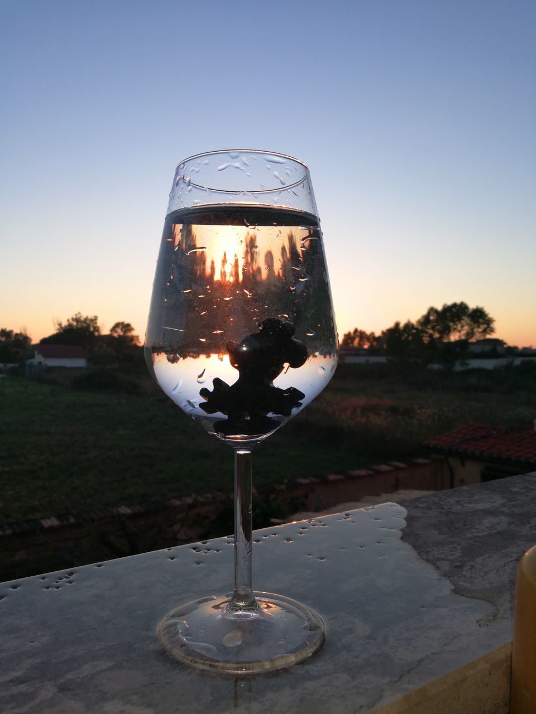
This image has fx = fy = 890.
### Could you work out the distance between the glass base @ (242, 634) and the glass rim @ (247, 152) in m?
0.212 m.

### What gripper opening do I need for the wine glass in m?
0.079 m.

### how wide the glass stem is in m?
0.007 m.

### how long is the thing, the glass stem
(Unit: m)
0.074 m.

